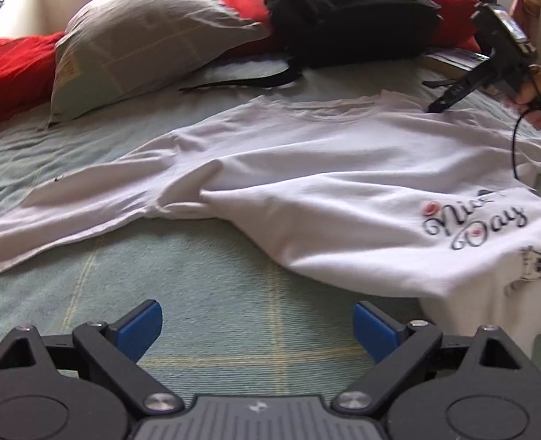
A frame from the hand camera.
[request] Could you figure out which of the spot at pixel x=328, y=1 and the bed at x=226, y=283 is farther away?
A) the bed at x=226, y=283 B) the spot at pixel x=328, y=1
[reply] B
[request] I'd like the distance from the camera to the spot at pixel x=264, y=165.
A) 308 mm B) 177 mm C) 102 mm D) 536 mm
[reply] A
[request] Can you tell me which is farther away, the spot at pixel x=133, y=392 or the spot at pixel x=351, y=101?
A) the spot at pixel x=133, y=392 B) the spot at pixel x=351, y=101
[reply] B
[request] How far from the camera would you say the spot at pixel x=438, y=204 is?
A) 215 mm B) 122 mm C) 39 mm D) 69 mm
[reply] A
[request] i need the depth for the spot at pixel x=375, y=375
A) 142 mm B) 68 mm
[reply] B
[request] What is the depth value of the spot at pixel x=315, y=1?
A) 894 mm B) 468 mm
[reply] B
